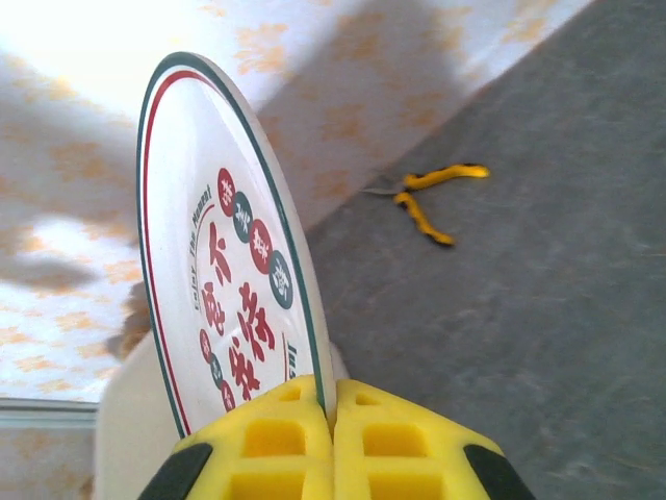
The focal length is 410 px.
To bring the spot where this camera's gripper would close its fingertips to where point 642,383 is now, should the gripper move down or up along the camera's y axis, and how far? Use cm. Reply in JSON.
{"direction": "down", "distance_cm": 6.7}

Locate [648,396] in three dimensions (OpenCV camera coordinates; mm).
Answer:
(228, 109, 295)

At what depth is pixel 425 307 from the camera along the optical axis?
431 millimetres

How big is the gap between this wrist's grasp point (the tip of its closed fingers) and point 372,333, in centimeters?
37.7

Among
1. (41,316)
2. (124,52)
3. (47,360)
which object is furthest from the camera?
(47,360)

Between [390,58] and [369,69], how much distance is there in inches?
0.93

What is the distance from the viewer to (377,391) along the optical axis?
0.082 meters

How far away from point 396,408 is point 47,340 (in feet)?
2.402

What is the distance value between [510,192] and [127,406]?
0.446 metres

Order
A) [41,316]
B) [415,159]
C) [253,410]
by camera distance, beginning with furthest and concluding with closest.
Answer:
[41,316] > [415,159] > [253,410]

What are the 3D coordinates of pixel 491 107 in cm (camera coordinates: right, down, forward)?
(17.6, -15.8, 46.2)

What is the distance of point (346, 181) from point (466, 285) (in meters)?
0.215

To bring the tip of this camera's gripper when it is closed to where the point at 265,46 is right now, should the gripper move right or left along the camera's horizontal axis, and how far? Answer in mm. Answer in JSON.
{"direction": "left", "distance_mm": 67}

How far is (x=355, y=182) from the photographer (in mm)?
544

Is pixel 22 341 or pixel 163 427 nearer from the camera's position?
pixel 163 427

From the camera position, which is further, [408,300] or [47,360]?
[47,360]

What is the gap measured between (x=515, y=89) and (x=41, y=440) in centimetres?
97.2

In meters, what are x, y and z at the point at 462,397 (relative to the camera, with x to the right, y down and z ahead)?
(0.117, 0.140, 0.377)

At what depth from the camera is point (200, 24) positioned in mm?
350

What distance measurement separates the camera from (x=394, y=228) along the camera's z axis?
49.1 cm

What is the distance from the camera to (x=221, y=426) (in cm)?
6.9

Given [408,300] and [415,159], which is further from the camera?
[415,159]

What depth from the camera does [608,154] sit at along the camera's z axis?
1.203 feet

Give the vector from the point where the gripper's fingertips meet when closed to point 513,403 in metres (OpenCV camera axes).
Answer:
(0.152, 0.100, 0.255)

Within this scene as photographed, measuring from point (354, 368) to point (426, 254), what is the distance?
15.2 cm

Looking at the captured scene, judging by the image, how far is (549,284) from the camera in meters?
0.362

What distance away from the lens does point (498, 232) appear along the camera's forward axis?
40.8 cm
